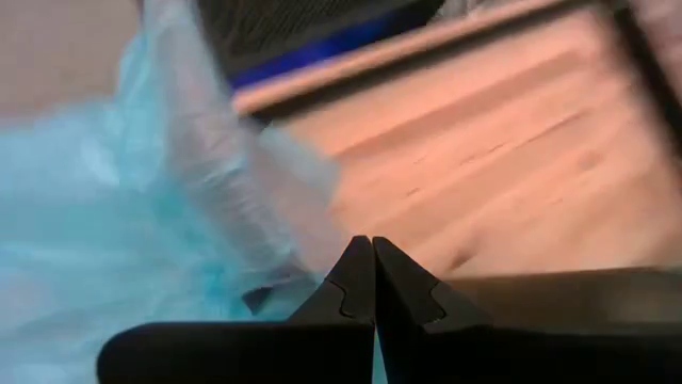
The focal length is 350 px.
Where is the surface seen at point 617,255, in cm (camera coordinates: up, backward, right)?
(-8.2, -46.8, 37.5)

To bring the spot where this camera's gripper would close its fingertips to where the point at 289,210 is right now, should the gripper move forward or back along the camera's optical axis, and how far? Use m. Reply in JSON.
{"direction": "forward", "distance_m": 0.233}

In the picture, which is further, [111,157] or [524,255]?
[524,255]

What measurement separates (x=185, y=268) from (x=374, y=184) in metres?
0.204

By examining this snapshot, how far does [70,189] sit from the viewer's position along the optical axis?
0.951ft

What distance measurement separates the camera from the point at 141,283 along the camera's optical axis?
303 mm

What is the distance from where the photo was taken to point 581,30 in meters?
0.517

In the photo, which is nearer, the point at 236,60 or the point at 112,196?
the point at 112,196

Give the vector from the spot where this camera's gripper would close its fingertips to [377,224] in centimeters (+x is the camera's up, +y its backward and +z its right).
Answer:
(-1.2, -26.0, 2.6)

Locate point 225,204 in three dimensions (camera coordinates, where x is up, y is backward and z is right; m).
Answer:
(-0.008, -0.321, -0.110)

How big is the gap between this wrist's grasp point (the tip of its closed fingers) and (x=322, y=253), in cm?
24.1

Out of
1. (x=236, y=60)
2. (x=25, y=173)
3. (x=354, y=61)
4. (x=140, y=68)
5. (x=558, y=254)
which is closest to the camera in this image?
(x=25, y=173)

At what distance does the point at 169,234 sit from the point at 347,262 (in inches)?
10.93

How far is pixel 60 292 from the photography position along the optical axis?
0.281 meters

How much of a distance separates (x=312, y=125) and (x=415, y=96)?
0.132 metres

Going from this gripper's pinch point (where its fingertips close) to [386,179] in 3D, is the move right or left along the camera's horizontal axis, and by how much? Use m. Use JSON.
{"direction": "right", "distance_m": 0.037}

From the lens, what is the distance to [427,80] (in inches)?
16.44

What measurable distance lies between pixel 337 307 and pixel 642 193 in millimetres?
621

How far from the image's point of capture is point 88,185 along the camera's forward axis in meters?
0.295

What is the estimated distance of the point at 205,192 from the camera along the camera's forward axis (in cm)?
31.6

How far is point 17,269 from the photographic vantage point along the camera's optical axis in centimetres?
27.3

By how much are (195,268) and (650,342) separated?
33.2 cm

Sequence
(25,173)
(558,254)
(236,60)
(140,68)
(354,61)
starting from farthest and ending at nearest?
(236,60), (558,254), (354,61), (140,68), (25,173)

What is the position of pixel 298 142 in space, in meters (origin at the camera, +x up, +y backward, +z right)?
(0.055, -0.357, -0.046)

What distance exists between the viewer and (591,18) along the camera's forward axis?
0.528 meters

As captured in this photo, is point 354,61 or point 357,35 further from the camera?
point 357,35

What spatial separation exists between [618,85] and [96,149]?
68.9 centimetres
